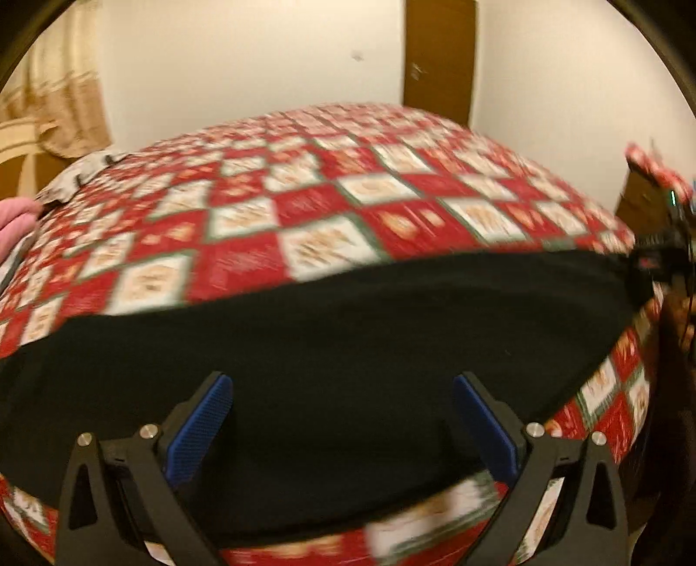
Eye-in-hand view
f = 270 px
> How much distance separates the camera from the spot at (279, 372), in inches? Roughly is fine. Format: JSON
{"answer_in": 5}
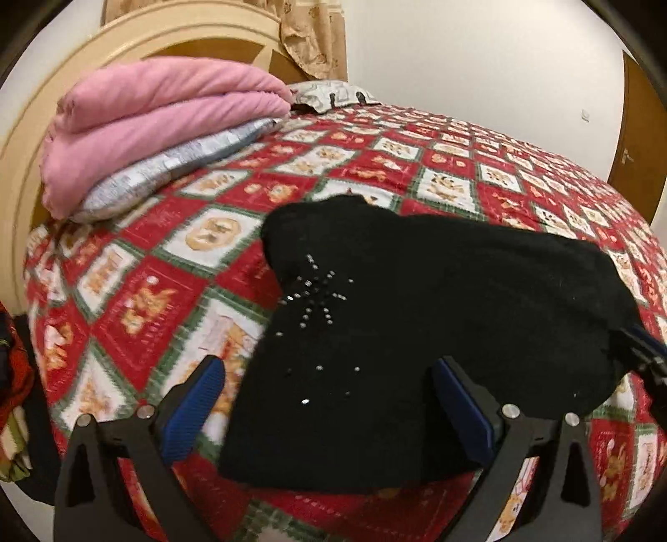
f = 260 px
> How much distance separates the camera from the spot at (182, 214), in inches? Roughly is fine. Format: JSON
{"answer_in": 10}
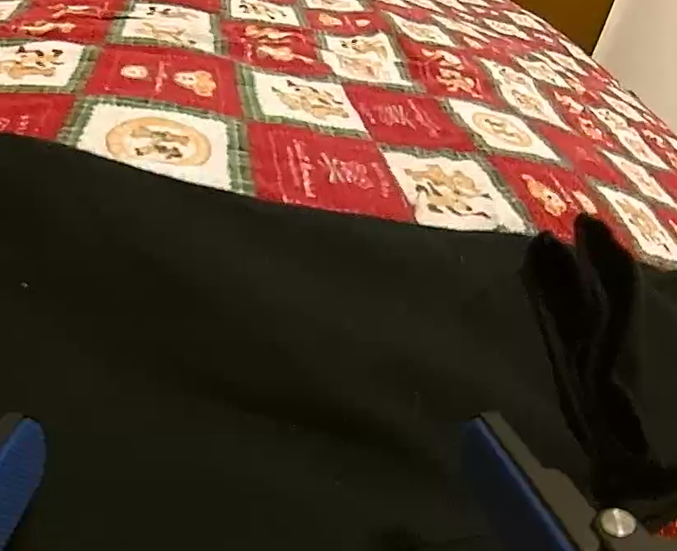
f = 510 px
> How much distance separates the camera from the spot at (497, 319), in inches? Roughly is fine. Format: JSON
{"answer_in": 8}
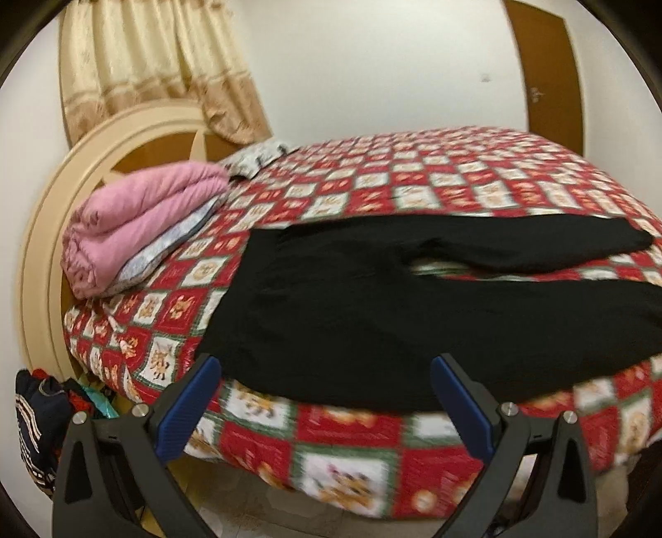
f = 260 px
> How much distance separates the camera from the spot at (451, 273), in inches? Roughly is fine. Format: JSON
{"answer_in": 11}
